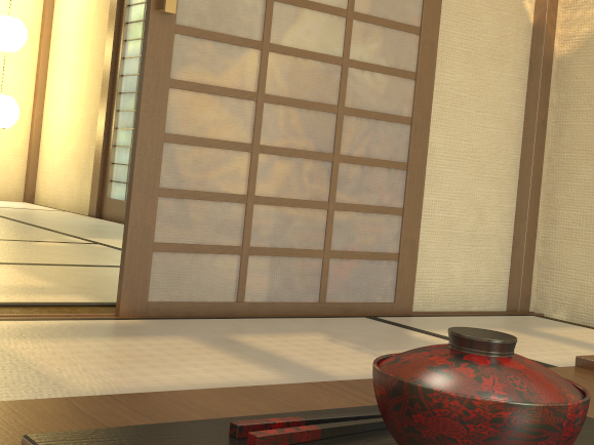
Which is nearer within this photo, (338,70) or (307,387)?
(307,387)

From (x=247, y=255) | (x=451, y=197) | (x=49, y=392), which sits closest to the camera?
(x=49, y=392)

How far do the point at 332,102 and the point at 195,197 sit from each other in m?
0.69

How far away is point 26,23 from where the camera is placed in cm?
869

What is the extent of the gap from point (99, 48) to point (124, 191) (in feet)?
4.66

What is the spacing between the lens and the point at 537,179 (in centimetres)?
420

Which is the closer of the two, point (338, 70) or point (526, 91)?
point (338, 70)

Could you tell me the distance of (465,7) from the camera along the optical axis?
154 inches

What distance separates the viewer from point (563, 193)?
164 inches

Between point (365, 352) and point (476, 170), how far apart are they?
5.04ft

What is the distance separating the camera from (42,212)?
7.50 meters

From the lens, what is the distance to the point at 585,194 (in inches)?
161

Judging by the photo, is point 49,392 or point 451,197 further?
point 451,197

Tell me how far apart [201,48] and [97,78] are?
5.14 metres

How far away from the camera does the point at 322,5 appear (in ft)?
10.8

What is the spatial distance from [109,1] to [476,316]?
515 cm

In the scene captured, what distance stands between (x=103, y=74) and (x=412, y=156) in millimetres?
4688

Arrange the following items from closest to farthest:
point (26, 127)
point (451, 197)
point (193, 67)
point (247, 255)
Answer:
point (193, 67) → point (247, 255) → point (451, 197) → point (26, 127)

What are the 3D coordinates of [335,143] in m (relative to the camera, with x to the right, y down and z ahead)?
(0.14, -0.30, 3.40)

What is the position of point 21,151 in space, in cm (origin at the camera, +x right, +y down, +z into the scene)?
(-273, -70, 879)

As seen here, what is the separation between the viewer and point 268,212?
3.25 meters

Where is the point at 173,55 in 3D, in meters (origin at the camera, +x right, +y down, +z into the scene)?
(-0.40, -0.55, 2.94)

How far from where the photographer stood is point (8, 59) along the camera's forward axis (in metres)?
8.62
